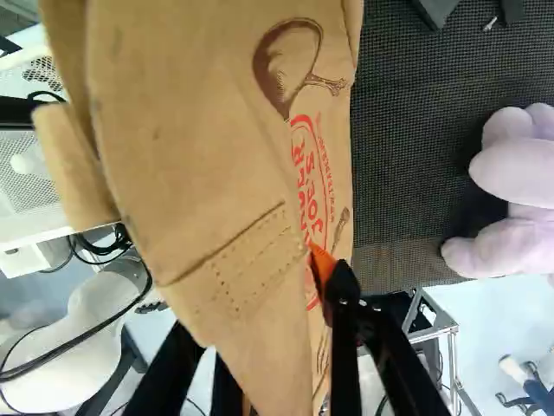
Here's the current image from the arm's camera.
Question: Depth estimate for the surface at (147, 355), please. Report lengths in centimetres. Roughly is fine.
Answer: 135 cm

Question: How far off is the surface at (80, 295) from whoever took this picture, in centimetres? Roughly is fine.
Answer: 36 cm

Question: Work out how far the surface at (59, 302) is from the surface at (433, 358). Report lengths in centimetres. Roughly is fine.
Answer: 189 cm

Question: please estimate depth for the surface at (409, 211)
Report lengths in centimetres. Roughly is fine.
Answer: 37 cm

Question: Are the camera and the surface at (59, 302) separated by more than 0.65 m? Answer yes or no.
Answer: yes

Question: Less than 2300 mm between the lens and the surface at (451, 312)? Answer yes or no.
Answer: yes

